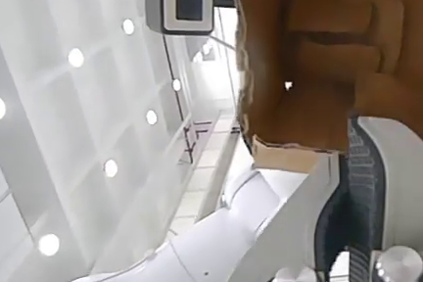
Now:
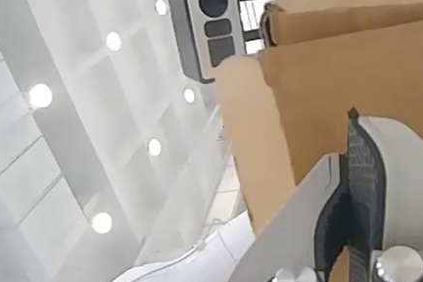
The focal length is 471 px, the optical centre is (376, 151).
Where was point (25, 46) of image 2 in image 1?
out of view
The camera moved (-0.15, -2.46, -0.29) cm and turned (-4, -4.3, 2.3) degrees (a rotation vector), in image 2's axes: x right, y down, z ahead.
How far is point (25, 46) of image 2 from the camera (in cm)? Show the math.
Same point in image 1: out of view, so can't triangulate
Depth ≈ 422.4 cm
